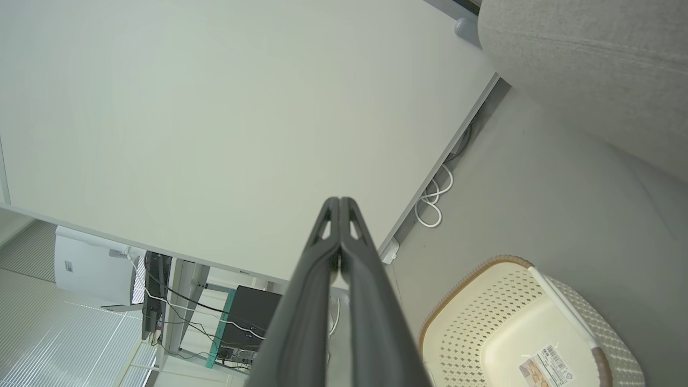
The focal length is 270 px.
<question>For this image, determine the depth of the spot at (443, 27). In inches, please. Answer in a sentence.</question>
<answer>The spot at (443, 27) appears at a camera distance of 23.9 in.</answer>
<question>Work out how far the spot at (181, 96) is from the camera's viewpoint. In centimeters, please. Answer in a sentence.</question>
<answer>The spot at (181, 96) has a depth from the camera of 63.9 cm.</answer>
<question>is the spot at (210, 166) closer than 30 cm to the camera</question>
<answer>no</answer>
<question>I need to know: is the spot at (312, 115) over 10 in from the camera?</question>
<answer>yes</answer>
